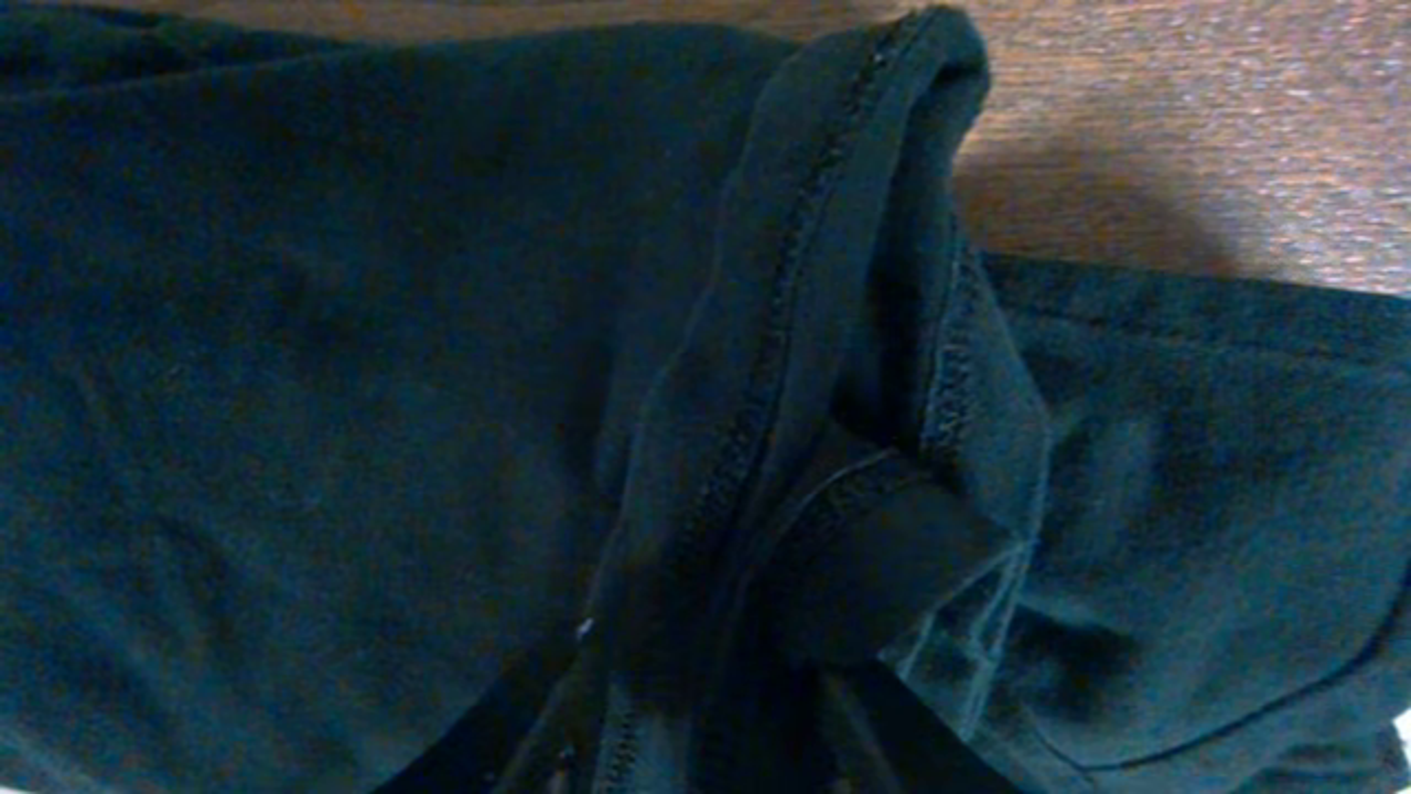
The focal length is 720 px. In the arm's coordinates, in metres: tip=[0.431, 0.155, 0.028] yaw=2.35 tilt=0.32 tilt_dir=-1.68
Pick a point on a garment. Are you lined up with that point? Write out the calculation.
Garment: at (556, 428)
Going straight down, the gripper lands at: (697, 657)
Error right in the picture ≈ -0.021 m
Error up in the picture ≈ 0.029 m
Picture right, in the arm's axes = (cos(yaw), sin(yaw)) = (cos(2.35), sin(2.35)) = (-0.703, 0.711)
Picture up, in the arm's axes = (-sin(yaw), cos(yaw)) = (-0.711, -0.703)
Move = error right * picture right + error up * picture up = -0.021 * (-0.703, 0.711) + 0.029 * (-0.711, -0.703) = (-0.006, -0.035) m
Target = tip + move = (0.431, 0.155) + (-0.006, -0.035) = (0.425, 0.120) m
Distance to move = sqrt((-0.006)^2 + (-0.035)^2) = 0.036 m
Lined up (within 0.02 m)? 0.036 >= 0.02, so no
